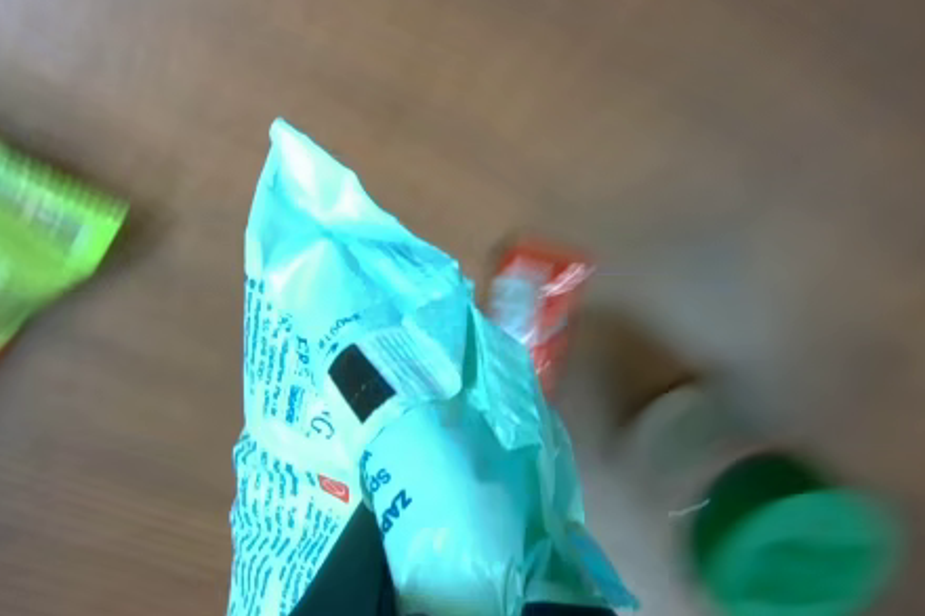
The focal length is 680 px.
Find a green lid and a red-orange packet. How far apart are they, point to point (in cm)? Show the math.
Green lid: at (795, 541), depth ≈ 23.1 cm
Red-orange packet: at (543, 270), depth ≈ 27.4 cm
Gap across the image ≈ 12.3 cm
Depth gap = 27.4 - 23.1 = 4.3 cm
Distance = sqrt(gap across the image^2 + depth gap^2) = sqrt(12.3^2 + 4.3^2) = 13.0 cm
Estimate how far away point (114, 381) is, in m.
0.259
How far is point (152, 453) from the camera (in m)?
0.269
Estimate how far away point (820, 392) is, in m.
0.313
